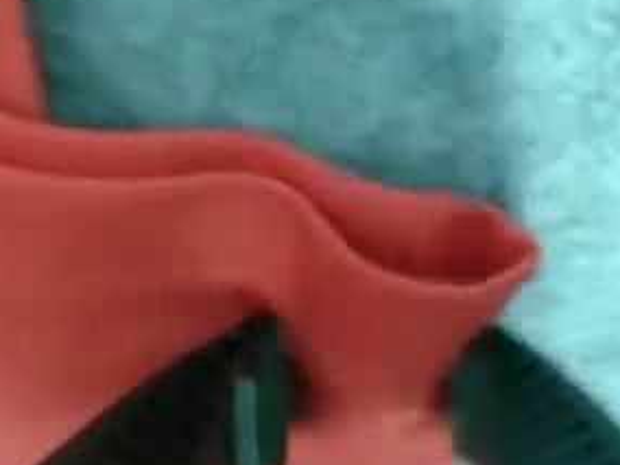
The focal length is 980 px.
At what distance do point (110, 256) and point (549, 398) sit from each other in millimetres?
50

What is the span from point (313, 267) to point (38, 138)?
32mm

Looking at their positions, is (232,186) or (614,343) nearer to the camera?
(232,186)

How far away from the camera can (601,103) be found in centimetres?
10.8

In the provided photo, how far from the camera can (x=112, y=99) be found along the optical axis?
0.343 feet

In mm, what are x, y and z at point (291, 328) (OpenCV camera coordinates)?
(-2, 11, 116)

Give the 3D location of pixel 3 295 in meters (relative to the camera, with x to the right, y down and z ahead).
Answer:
(-0.034, 0.007, 0.112)

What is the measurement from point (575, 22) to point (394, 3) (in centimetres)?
2.0

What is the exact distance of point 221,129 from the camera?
0.11 meters

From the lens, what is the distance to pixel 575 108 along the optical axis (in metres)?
0.11

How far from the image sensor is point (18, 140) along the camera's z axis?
100mm

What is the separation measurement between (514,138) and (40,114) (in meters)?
0.05

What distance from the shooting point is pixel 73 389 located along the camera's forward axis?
0.12 m

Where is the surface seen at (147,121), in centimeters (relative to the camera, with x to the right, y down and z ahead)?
(-1.7, -1.2, 10.6)

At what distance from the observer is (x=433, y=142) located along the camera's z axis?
0.11 m

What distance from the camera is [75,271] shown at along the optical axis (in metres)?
0.11

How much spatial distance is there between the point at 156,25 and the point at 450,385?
53 mm

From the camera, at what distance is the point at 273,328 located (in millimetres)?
117
